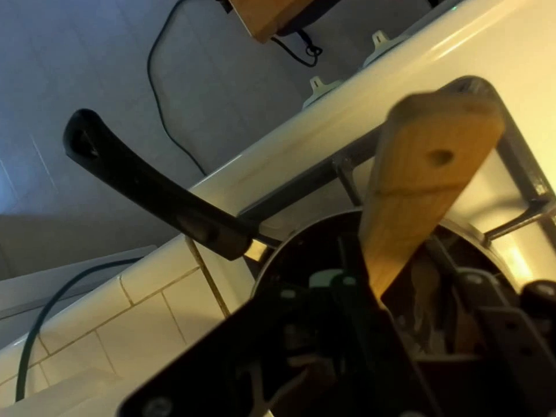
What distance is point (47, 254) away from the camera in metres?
2.068

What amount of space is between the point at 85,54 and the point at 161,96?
1.459ft

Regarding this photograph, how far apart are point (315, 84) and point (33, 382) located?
1.640 feet

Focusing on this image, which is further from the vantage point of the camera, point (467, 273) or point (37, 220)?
point (37, 220)

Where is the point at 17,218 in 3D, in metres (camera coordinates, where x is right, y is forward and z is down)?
(-1.242, 2.151, 0.047)

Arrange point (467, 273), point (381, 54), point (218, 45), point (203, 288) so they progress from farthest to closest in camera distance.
point (218, 45), point (203, 288), point (381, 54), point (467, 273)

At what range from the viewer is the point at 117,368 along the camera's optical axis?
500mm

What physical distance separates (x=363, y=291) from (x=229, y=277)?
321 mm

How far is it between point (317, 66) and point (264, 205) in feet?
3.548

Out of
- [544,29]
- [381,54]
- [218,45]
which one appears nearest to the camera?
[544,29]

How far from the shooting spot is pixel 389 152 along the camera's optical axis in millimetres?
108

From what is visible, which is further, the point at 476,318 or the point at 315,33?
the point at 315,33

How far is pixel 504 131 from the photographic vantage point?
316 millimetres

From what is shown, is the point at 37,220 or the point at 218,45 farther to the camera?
the point at 37,220

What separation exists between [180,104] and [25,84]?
2.905 ft

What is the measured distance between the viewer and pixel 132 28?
5.666 ft

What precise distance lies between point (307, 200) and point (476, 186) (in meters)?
0.146

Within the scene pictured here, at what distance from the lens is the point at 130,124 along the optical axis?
177.1cm

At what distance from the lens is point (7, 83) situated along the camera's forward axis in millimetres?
2099

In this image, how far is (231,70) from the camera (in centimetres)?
152.9

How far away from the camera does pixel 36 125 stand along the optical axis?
2033 mm

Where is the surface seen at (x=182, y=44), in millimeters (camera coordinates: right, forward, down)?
(-351, 1621, -609)

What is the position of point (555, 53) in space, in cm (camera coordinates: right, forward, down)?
(20.4, 29.7, -11.4)
